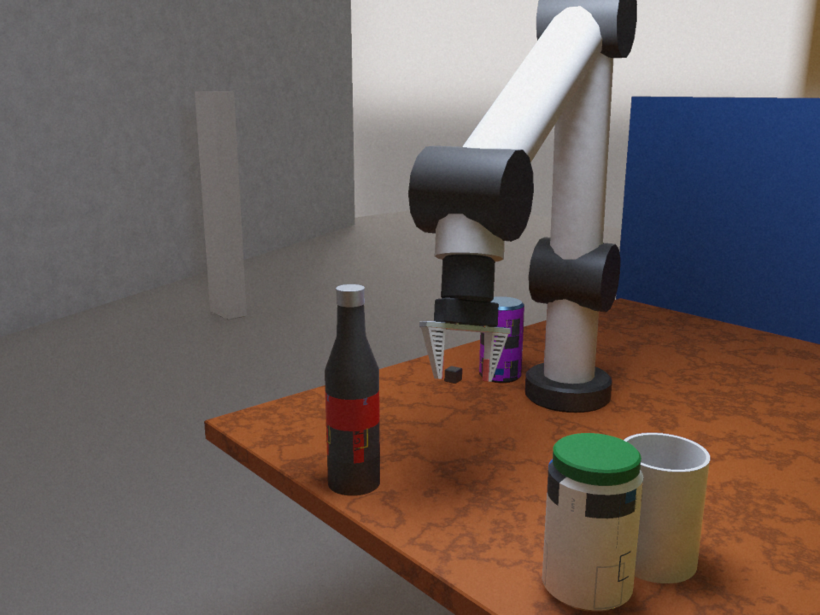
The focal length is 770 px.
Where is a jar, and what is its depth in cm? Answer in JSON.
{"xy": [592, 521], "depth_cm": 64.1}
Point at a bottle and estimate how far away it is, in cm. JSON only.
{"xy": [352, 401], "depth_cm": 82.9}
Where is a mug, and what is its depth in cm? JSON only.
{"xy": [670, 506], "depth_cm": 68.8}
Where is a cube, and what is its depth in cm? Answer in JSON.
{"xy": [453, 374], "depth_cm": 118.4}
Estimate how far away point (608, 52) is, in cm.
95.9
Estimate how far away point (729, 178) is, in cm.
144.4
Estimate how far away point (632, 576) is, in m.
0.674
